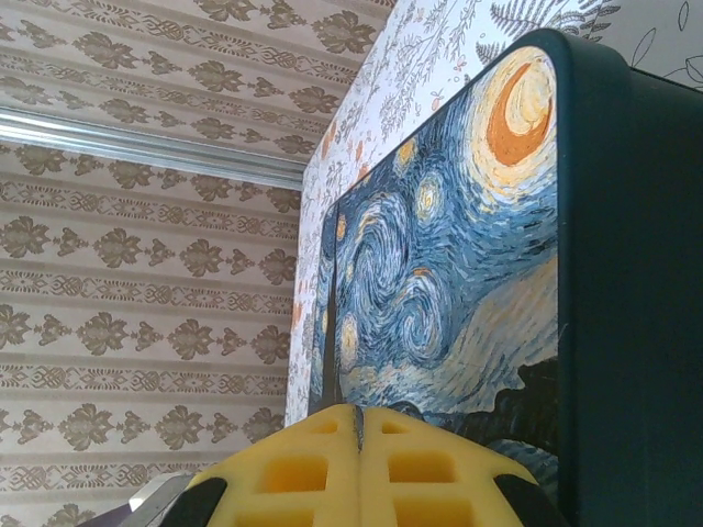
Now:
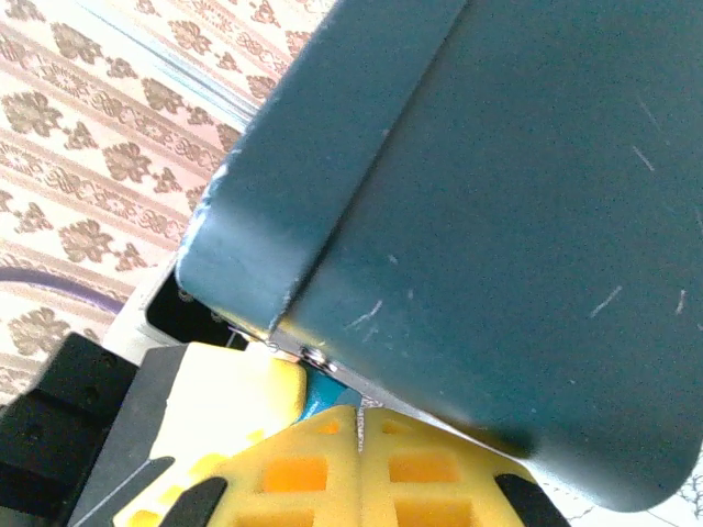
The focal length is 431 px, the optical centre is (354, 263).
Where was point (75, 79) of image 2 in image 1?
[140, 204]
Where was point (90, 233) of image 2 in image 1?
[192, 330]
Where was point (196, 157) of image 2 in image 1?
[257, 229]
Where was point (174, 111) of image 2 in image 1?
[225, 195]
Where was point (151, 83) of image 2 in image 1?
[199, 179]
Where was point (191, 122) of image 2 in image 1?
[243, 199]
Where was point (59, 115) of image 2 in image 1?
[138, 241]
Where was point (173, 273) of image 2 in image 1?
hidden
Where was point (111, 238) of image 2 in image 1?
[210, 329]
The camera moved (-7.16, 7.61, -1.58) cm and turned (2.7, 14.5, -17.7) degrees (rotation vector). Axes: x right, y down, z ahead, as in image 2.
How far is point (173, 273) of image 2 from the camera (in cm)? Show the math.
Same point in image 1: hidden, so can't triangulate
Depth ≈ 18.4 cm
